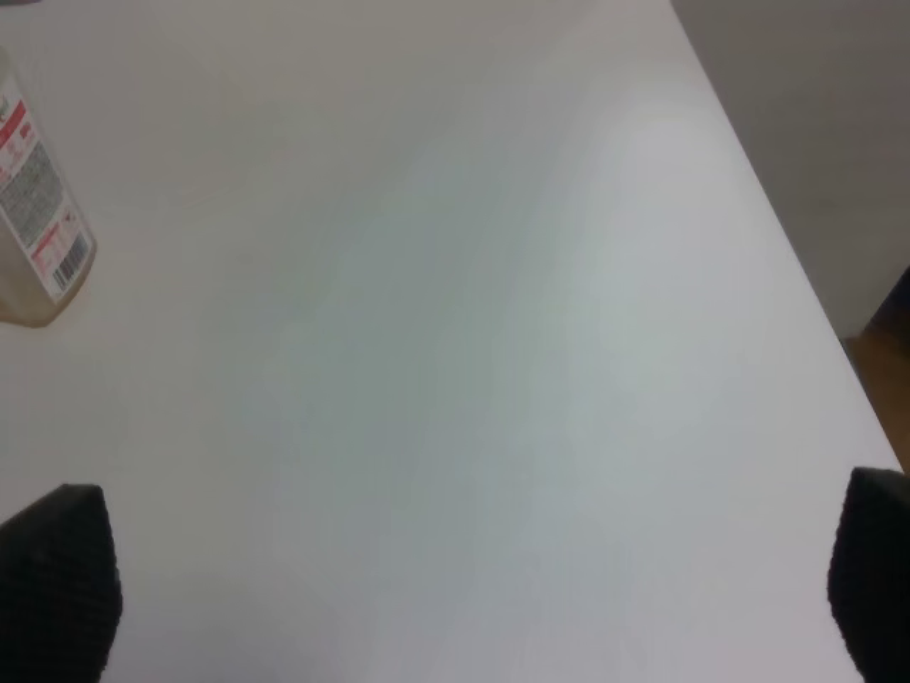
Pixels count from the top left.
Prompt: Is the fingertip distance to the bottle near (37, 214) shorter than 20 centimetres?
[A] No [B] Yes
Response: A

